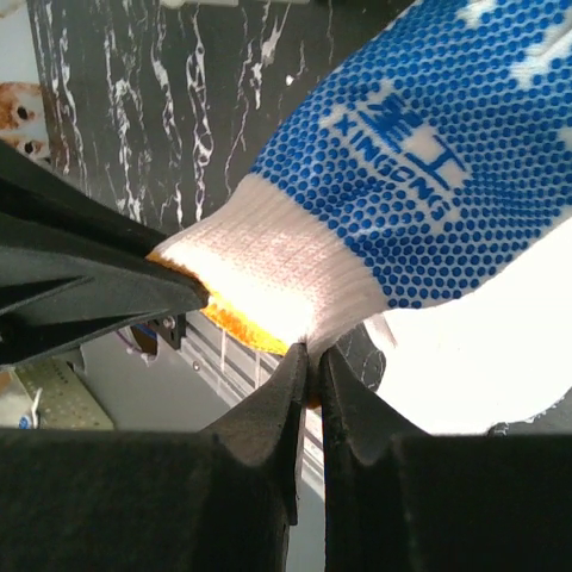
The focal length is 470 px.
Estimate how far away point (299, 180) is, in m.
0.148
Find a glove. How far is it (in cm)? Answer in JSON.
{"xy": [486, 118], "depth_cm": 15.5}
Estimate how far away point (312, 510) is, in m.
0.384
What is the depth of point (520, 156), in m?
0.155
